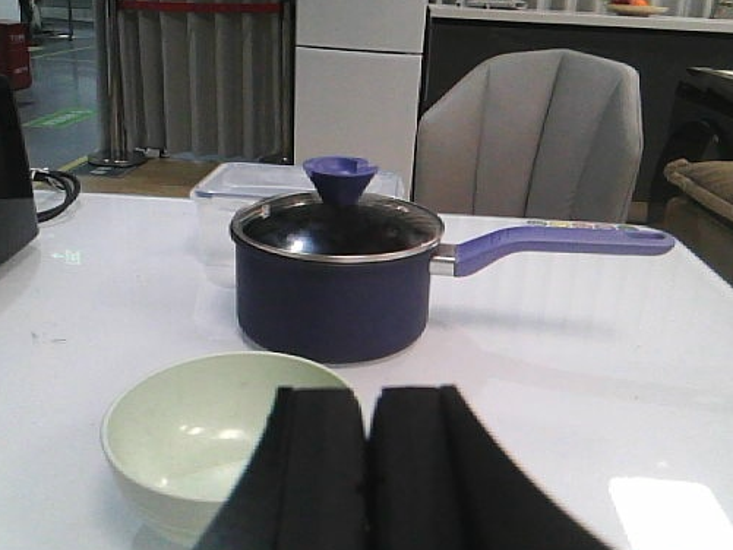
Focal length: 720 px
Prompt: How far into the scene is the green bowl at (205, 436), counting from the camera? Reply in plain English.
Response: Along the camera's viewing axis, the green bowl at (205, 436) is 46.2 cm out.

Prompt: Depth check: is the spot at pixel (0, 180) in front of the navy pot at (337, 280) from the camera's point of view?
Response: No

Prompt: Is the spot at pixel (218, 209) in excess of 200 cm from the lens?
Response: No

